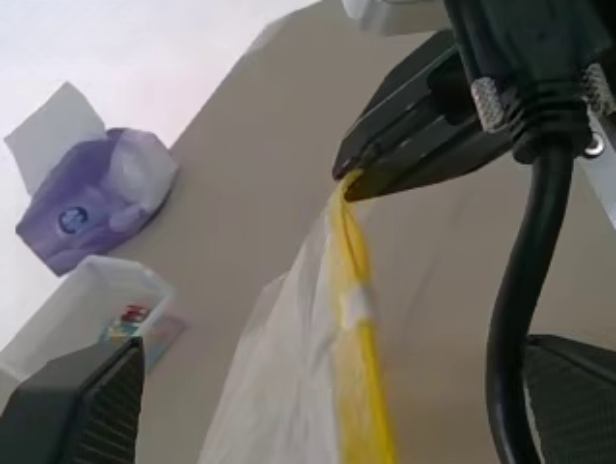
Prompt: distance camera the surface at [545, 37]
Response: I'd say 4.8 inches.

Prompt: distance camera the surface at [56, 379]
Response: I'd say 3.2 inches.

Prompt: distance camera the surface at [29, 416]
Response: I'd say 2.8 inches.

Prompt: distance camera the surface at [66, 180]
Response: I'd say 26.1 inches.

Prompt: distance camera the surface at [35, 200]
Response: I'd say 26.8 inches.

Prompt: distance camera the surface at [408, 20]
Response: I'd say 5.0 inches.

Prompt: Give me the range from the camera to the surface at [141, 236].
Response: Looks like 25.8 inches.

